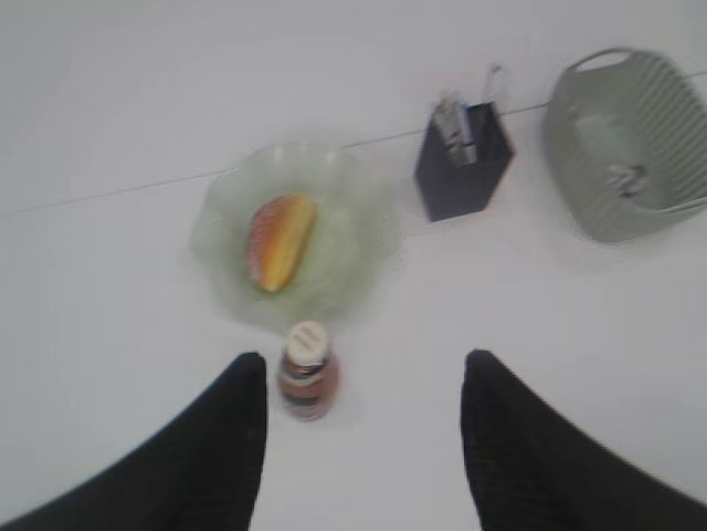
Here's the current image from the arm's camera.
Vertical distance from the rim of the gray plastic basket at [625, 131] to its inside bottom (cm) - 6.9 cm
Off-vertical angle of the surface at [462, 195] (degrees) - 0 deg
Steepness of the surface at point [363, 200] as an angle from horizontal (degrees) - 45 deg
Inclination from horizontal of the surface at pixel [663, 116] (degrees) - 81 deg
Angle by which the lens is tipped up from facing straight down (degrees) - 24 deg
